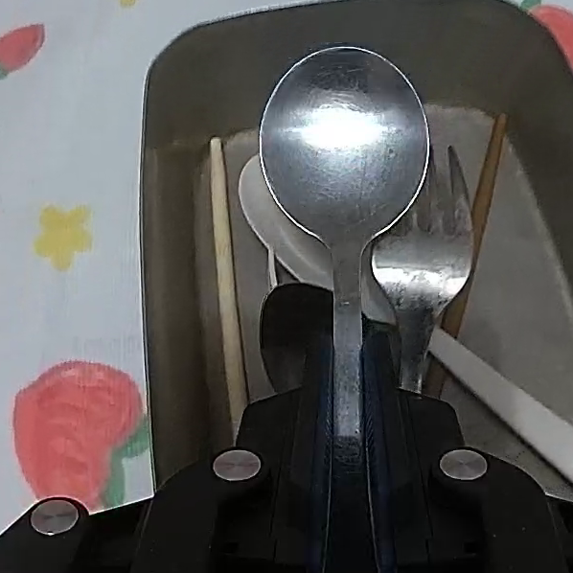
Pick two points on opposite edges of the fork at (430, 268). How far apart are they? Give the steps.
Physical size ≈ 2.5 cm
Edge pixels: (374, 245), (464, 283)
Size in pixels = √((464 − 374)² + (283 − 245)²) = 98 px
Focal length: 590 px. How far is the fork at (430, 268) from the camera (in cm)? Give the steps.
Depth = focal length × physical size / size in pixels = 590 × 2.5 / 98 = 15.1 cm
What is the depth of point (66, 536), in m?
0.061
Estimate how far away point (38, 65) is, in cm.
23.9
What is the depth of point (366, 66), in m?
0.149
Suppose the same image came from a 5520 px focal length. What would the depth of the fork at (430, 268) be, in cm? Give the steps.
Depth = focal length × physical size / size in pixels = 5520 × 2.5 / 98 = 140.8 cm
